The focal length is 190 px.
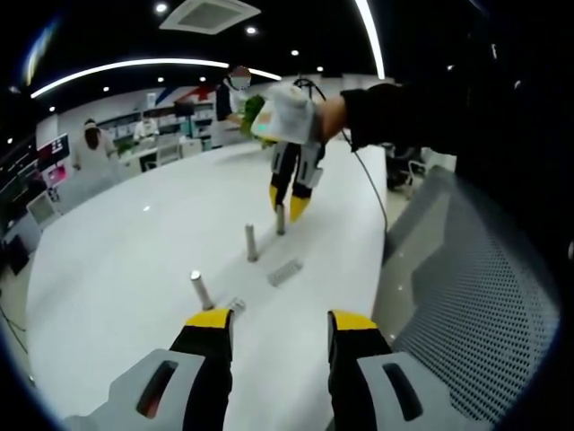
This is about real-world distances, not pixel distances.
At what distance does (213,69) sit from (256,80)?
49.01 inches

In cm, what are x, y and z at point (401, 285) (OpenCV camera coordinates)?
(16.7, 9.1, 22.5)

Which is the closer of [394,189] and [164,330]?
[164,330]

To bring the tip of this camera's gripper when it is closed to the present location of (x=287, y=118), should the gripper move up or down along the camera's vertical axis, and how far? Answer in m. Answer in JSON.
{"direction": "up", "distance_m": 0.177}

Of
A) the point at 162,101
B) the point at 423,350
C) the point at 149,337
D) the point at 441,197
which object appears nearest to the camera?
the point at 423,350

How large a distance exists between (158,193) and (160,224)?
0.266m

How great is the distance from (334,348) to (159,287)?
9.94 inches

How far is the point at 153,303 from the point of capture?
0.633ft

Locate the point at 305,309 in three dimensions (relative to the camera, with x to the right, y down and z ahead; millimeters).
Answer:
(24, 102, 207)

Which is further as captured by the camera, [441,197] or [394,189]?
[394,189]

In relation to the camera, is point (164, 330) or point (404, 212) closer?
point (164, 330)

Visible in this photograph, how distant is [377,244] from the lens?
31.7 cm

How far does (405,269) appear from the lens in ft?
0.783

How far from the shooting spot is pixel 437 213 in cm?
22.1

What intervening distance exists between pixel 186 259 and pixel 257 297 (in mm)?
142

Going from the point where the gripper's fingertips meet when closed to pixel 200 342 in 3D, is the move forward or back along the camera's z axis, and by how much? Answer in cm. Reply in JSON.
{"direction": "back", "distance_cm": 4.9}

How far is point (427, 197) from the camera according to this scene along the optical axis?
10.04 inches

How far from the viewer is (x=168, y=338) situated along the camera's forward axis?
15.6 centimetres

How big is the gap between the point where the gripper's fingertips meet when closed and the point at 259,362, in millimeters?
90

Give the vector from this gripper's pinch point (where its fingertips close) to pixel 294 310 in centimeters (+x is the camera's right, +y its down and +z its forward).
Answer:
(0.7, 4.4, 9.1)

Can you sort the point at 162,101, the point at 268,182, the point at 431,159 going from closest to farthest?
the point at 268,182
the point at 431,159
the point at 162,101

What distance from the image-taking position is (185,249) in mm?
300

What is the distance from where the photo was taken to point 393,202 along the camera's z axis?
7.203ft

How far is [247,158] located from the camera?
0.941 meters

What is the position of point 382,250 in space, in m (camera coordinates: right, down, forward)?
(0.173, 0.049, 0.305)

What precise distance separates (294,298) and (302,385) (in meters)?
0.111

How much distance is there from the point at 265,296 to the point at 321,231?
0.582ft
